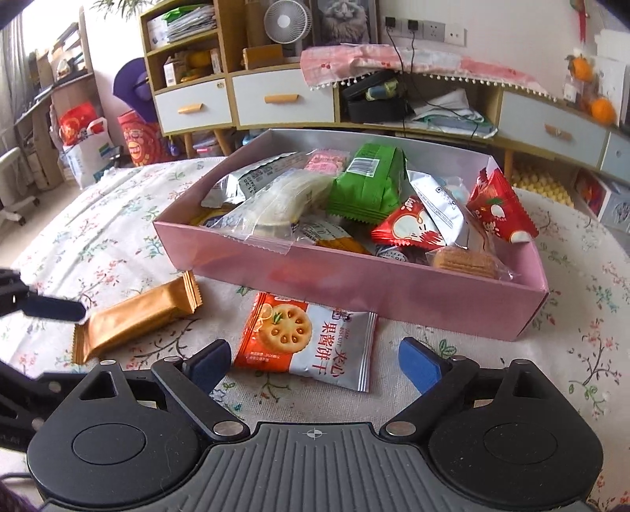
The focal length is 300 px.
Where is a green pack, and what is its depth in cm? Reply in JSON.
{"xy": [370, 181], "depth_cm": 20.4}
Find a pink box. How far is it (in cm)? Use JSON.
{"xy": [394, 292], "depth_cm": 15.1}
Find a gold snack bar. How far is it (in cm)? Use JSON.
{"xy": [138, 315], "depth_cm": 16.0}
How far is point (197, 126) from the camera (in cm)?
100.4
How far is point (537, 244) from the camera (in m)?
0.211
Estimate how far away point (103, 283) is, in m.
0.204
